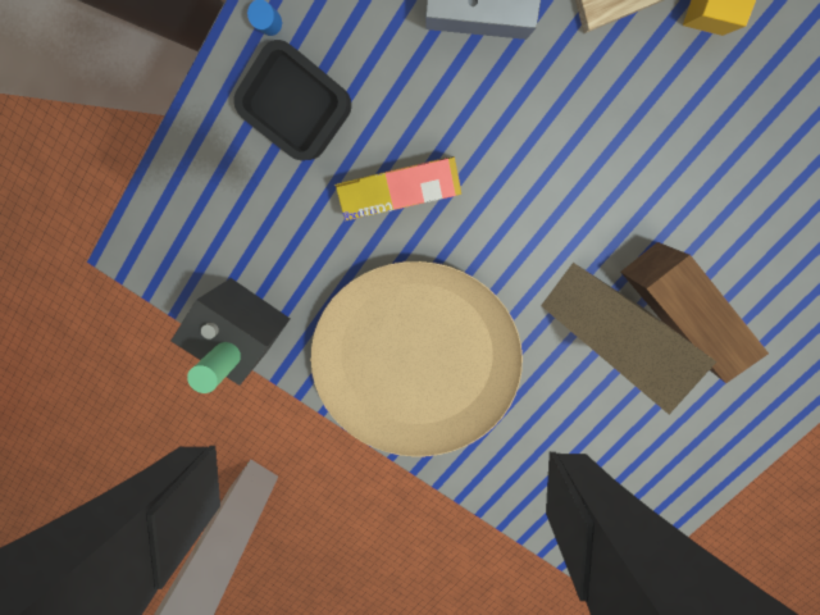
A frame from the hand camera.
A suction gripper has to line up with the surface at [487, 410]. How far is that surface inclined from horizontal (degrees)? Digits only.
37
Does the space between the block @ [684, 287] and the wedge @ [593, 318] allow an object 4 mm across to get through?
yes
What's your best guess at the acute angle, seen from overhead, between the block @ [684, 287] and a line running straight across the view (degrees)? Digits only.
47
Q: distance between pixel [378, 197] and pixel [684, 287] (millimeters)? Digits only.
276
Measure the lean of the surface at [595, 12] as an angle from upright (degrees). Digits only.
90
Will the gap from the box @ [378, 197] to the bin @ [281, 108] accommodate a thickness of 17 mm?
yes
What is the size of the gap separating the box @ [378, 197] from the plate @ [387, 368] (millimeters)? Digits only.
49
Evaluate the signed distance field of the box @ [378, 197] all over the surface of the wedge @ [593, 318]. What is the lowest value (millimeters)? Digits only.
131
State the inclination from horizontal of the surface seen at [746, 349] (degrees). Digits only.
0
